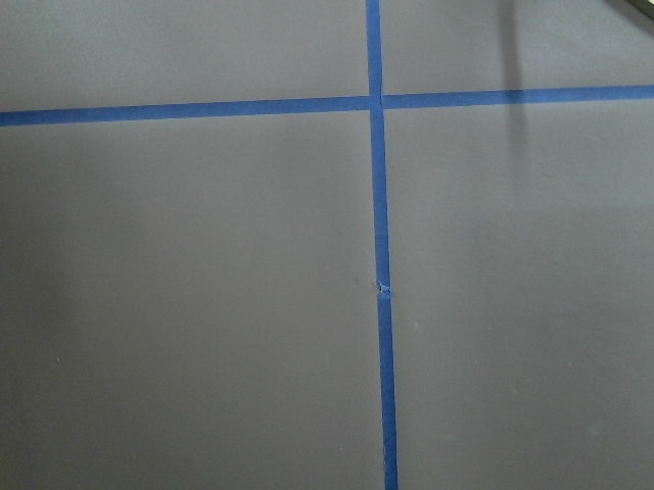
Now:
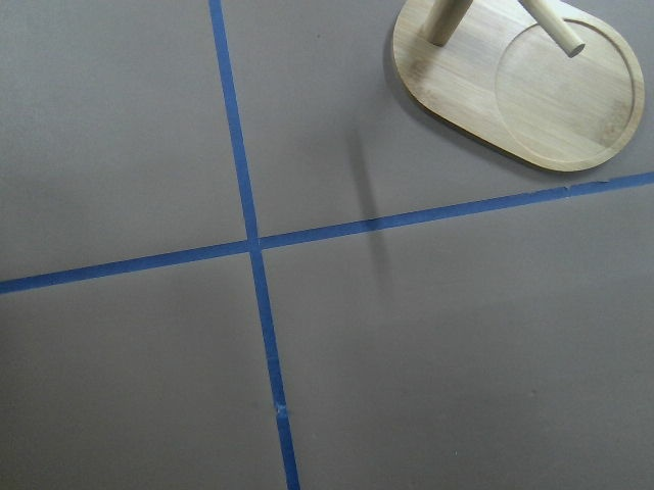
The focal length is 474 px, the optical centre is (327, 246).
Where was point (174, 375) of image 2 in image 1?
[271, 236]
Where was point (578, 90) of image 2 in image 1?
out of view
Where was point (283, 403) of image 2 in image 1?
[387, 284]
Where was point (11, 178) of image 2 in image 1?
out of view
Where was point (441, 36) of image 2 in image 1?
out of view
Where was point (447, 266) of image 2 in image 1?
[591, 156]
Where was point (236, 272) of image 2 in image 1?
[352, 130]
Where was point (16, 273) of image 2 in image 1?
[109, 101]
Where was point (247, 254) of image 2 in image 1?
[367, 112]
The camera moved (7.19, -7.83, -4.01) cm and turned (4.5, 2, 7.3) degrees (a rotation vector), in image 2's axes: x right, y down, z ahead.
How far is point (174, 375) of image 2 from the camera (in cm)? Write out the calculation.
Same point in image 1: (271, 236)
Lens distortion: small
Corrected for the turn = (271, 236) rotated by (-4.5, -2, -7.3) degrees = (256, 282)
Disparity in y = 282 - 375 = -93 px
Pixels from centre = 282 - 246 = 36 px
Depth = (focal length · move down - pixels from centre · move ahead) / disparity = (474 · (-7.83) - 36 · (-4.01)) / (-93) = (-3711.42 - (-144.36)) / (-93) = -3567.06 / (-93) = 38.4 cm
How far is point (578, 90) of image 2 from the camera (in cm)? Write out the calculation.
Same point in image 1: out of view, so can't triangulate
Depth ≈ 39.9 cm
